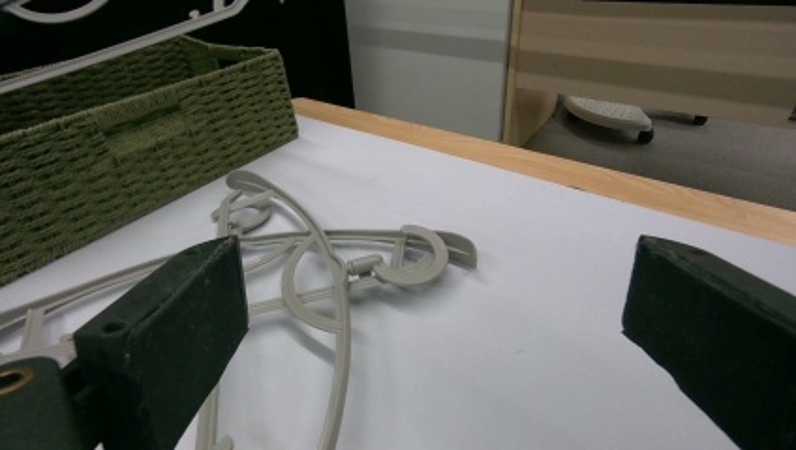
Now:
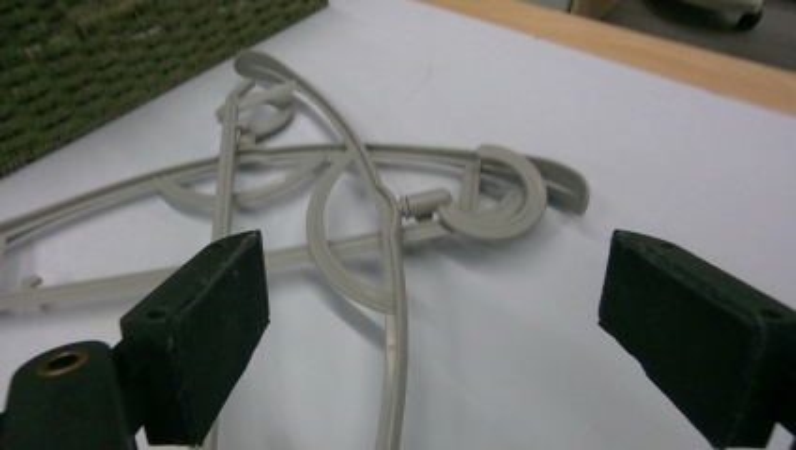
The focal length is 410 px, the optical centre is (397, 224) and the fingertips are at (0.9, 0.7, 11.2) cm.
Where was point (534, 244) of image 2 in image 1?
[444, 291]
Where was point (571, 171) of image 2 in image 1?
[463, 238]
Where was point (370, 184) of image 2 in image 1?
[326, 254]
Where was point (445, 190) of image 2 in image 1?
[379, 255]
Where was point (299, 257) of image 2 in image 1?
[275, 306]
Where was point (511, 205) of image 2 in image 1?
[425, 263]
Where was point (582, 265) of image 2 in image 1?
[479, 302]
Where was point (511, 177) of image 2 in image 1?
[426, 247]
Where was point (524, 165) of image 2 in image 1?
[432, 236]
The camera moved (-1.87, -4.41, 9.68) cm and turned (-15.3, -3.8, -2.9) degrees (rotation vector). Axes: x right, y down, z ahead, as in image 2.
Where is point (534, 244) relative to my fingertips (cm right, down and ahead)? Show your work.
Same point in image 1: (444, 291)
Lens distortion: small
Corrected for the turn = (444, 291) rotated by (15.3, 3.8, 2.9) degrees = (471, 184)
Disparity in x = 471 - 534 = -63 px
Pixels from centre = 471 - 397 = 74 px
Depth = (focal length * move right - pixels from centre * move ahead) / disparity = (410 * (-1.87) - 74 * 9.68) / (-63) = (-766.7 - 716.32) / (-63) = -1483.02 / (-63) = 23.5 cm
Right of the camera = (x - centre x) * depth / focal length = (534 - 397) * 23.5 / 410 = 7.9 cm
Down from the camera = (y - centre y) * depth / focal length = (244 - 224) * 23.5 / 410 = 1.1 cm
Offset = (right, down, depth) - fingertips = (7.9, 1.1, 23.5) - (0.9, 0.7, 11.2) = (7.0, 0.4, 12.3) cm
Between the fingers? no
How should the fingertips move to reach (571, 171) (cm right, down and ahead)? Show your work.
Same point in image 1: (463, 238)
Lens distortion: small
Corrected for the turn = (463, 238) rotated by (15.3, 3.8, 2.9) degrees = (496, 130)
Disparity in x = 496 - 571 = -75 px
Pixels from centre = 496 - 397 = 99 px
Depth = (focal length * move right - pixels from centre * move ahead) / disparity = (410 * (-1.87) - 99 * 9.68) / (-75) = (-766.7 - 958.32) / (-75) = -1725.02 / (-75) = 23.0 cm
Right of the camera = (x - centre x) * depth / focal length = (571 - 397) * 23.0 / 410 = 9.8 cm
Down from the camera = (y - centre y) * depth / focal length = (171 - 224) * 23.0 / 410 = -3.0 cm
Offset = (right, down, depth) - fingertips = (9.8, -3.0, 23.0) - (0.9, 0.7, 11.2) = (8.9, -3.7, 11.8) cm
Between the fingers? no
